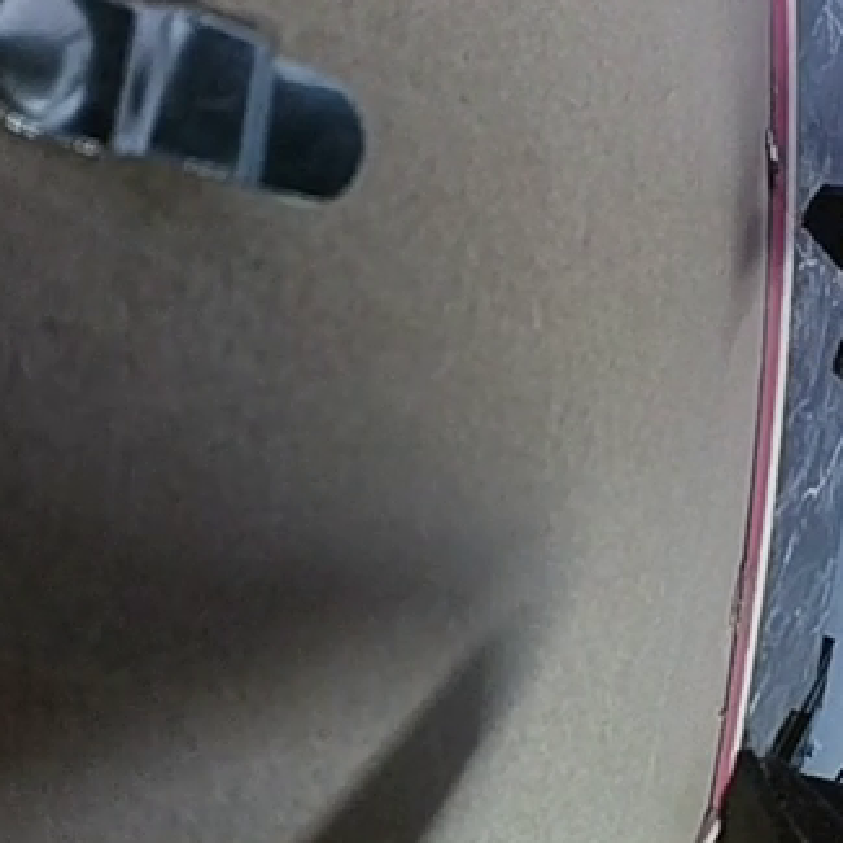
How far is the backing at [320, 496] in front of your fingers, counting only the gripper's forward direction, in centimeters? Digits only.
2.8

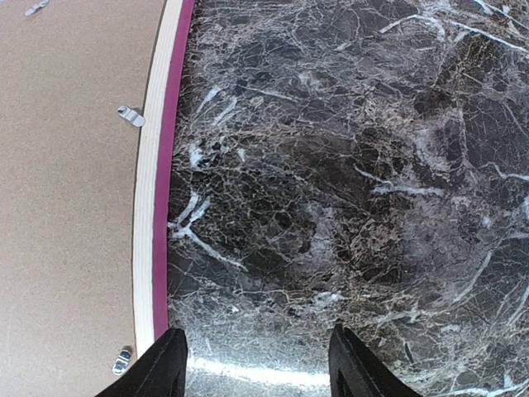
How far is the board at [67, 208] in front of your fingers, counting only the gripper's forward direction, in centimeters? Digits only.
10.1

